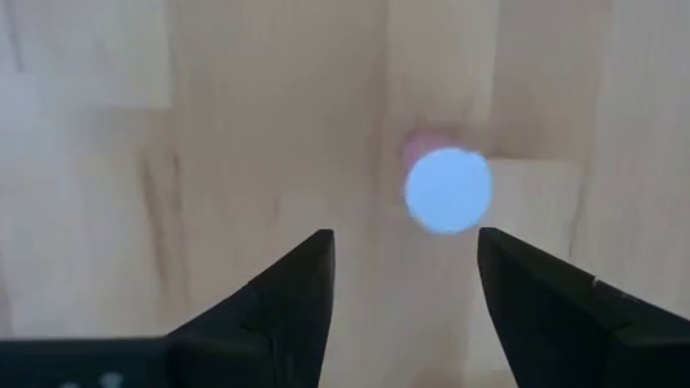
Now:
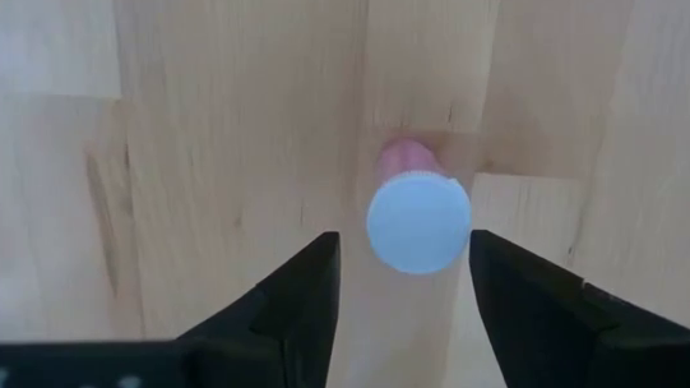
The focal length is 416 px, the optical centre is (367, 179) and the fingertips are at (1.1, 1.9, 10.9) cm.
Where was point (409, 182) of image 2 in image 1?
[441, 155]
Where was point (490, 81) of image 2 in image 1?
[495, 75]
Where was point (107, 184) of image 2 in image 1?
[159, 188]
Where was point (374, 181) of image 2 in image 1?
[402, 167]
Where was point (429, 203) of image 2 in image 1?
[458, 172]
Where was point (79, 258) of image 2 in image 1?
[133, 260]
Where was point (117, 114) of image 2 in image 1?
[166, 121]
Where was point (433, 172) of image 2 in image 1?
[460, 146]
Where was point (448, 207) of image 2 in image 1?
[474, 176]
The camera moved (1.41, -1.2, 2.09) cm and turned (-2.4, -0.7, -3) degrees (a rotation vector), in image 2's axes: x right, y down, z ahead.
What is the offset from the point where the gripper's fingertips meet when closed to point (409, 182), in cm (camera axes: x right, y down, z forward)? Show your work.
Match in image 1: (441, 155)
Lens distortion: small
Corrected for the turn = (441, 155) rotated by (2.4, 0.7, 3) degrees = (448, 141)
Disparity in y = 141 - 182 = -41 px
Pixels from centre = 141 - 179 = -38 px
Depth = (focal length · move down - pixels from centre · move ahead) / disparity = (416 · (-1.2) - (-38) · 2.09) / (-41) = (-499.2 - (-79.42)) / (-41) = -419.78 / (-41) = 10.2 cm
Right of the camera = (x - centre x) · depth / focal length = (409 - 367) · 10.2 / 416 = 1.0 cm
Down from the camera = (y - centre y) · depth / focal length = (182 - 179) · 10.2 / 416 = 0.1 cm
From the fingertips = (right, down, depth) - fingertips = (1.0, 0.1, 10.2) - (1.1, 1.9, 10.9) = (-0.1, -1.8, -0.7) cm
If I closed now, would that point be between the fingertips? no
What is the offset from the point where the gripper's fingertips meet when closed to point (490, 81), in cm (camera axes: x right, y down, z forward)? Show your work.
Match in image 1: (495, 75)
Lens distortion: small
Corrected for the turn = (495, 75) rotated by (2.4, 0.7, 3) degrees = (508, 63)
Disparity in x = 508 - 490 = 18 px
Pixels from centre = 508 - 367 = 141 px
Depth = (focal length · move right - pixels from centre · move ahead) / disparity = (416 · 1.41 - 141 · 2.09) / 18 = (586.56 - 294.69) / 18 = 291.87 / 18 = 16.2 cm
Right of the camera = (x - centre x) · depth / focal length = (490 - 367) · 16.2 / 416 = 4.8 cm
Down from the camera = (y - centre y) · depth / focal length = (81 - 179) · 16.2 / 416 = -3.8 cm
From the fingertips = (right, down, depth) - fingertips = (4.8, -3.8, 16.2) - (1.1, 1.9, 10.9) = (3.7, -5.7, 5.3) cm
If I closed now, would that point be between the fingertips? no
